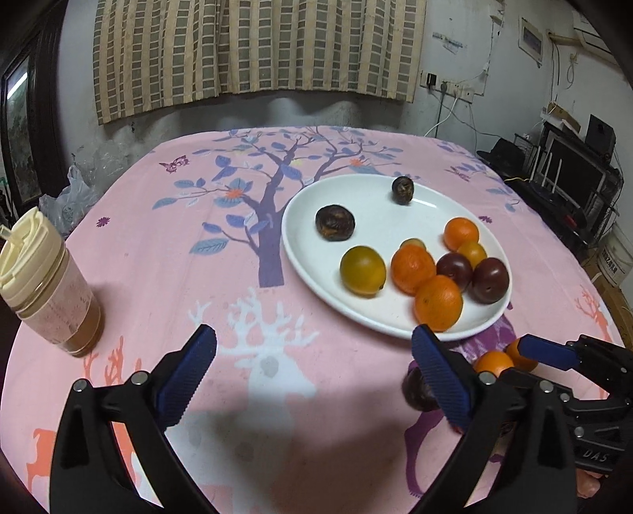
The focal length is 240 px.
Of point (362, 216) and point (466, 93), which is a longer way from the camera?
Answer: point (466, 93)
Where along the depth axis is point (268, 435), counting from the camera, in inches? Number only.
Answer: 4.9
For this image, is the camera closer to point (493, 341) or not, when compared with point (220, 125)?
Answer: yes
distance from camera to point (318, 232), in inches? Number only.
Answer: 10.1
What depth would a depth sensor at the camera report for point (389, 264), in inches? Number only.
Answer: 9.3
